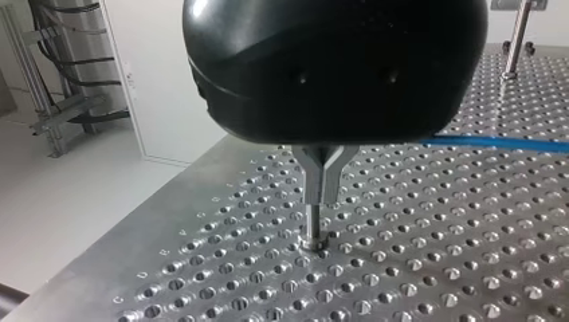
Q1. Any idea how far the spot at pixel (101, 205) is from the spot at pixel (278, 226) (cm)?
A1. 143 cm.

Q2. Tell me the distance between the camera and the spot at pixel (99, 34). (in cm)
A2. 177 cm.

Q3. what depth is the spot at pixel (278, 226) at
(in cm)
A3. 27 cm.

